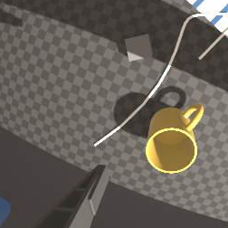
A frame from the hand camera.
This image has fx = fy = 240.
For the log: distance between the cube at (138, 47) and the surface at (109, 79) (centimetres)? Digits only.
8.7
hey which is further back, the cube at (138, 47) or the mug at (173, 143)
mug
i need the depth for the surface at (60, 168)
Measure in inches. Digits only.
59.8
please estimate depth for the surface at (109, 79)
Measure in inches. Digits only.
16.2
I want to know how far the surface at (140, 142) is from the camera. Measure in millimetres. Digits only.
438
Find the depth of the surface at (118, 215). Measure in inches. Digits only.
61.6
